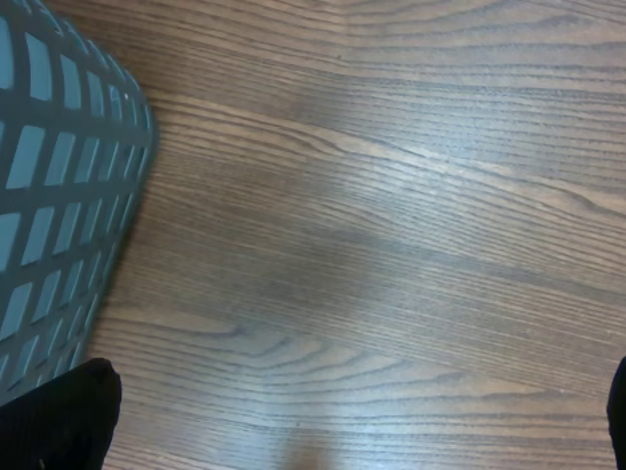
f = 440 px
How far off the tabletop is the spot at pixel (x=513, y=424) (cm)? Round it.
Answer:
0
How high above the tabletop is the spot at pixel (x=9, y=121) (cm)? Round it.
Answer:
18
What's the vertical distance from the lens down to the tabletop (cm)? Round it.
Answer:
33
